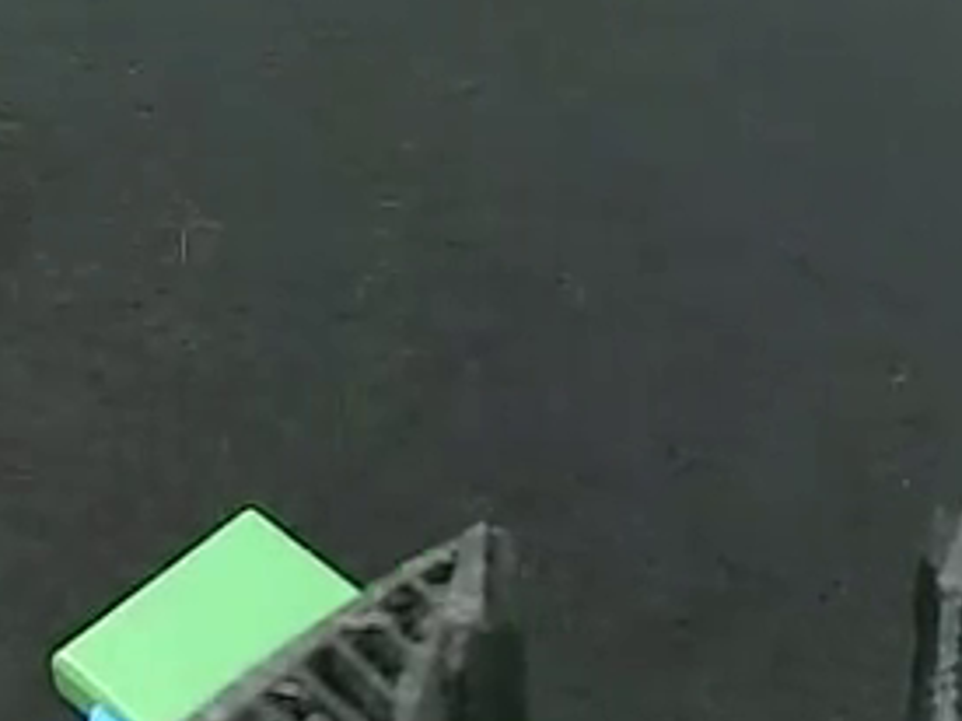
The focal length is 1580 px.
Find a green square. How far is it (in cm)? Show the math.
Location: (211, 617)
Edge pixels: (97, 705), (304, 549)
Size in the image = sqrt((304 - 97)^2 + (705 - 549)^2) = 259 px
Real size: about 3.2 cm
Depth = focal length * real size / size in the image = 1580 * 3.2 / 259 = 19.5 cm
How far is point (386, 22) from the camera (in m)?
0.302
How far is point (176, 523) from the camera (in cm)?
22.0
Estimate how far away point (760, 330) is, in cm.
26.1
